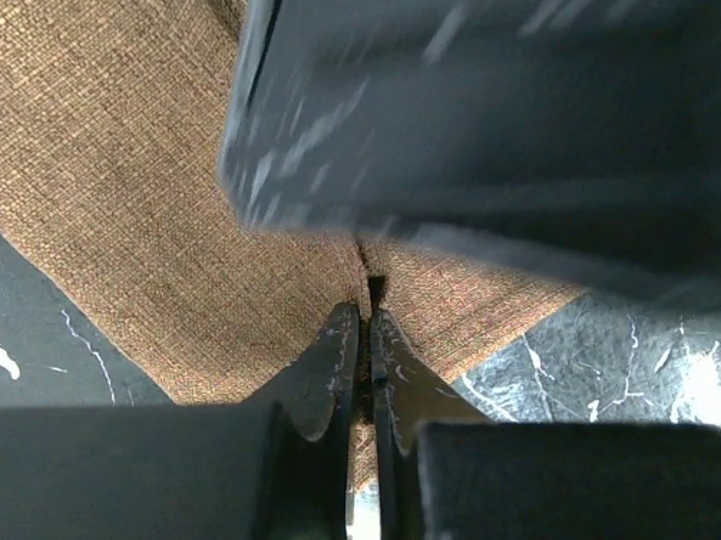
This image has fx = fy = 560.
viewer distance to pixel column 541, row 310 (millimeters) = 160
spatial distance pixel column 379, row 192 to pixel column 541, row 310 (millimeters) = 103
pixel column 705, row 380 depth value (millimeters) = 179
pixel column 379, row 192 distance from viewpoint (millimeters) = 72
